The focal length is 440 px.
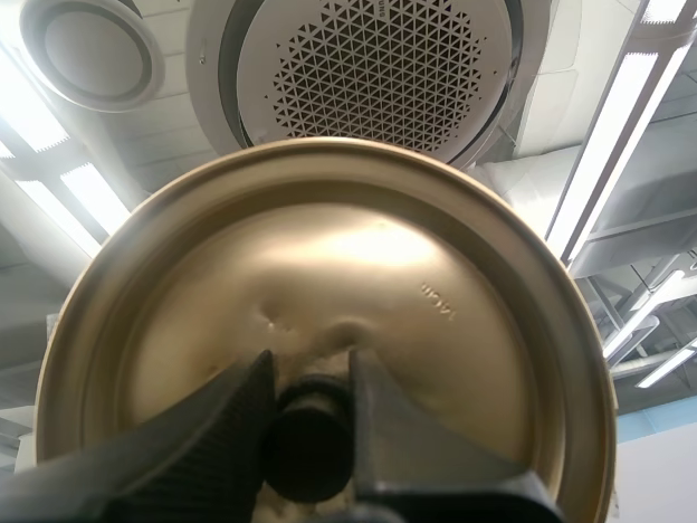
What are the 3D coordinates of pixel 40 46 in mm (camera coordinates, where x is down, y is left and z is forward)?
(-451, 645, 917)

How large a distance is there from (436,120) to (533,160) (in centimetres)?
95.3

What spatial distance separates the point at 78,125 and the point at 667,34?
5.148ft

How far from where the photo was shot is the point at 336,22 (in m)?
0.818

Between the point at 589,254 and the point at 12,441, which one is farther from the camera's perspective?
the point at 12,441

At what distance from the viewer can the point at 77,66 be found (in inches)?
37.97

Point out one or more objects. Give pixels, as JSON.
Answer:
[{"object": "gold lid", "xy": [441, 317]}]

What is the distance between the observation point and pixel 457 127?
3.601 feet

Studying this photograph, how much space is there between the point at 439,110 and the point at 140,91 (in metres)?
0.716

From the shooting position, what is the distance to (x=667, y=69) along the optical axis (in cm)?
108.8

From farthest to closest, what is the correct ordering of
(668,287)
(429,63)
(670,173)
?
(668,287)
(670,173)
(429,63)

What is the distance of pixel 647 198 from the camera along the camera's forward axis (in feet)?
5.435

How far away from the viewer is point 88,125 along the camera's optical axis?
134.8 centimetres

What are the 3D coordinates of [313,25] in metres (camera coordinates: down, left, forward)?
(-0.446, 0.066, 0.813)

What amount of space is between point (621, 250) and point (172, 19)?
1.958m

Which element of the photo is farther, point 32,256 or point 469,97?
point 32,256

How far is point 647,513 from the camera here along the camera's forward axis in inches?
19.06

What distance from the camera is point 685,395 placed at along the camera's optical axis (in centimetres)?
337.5
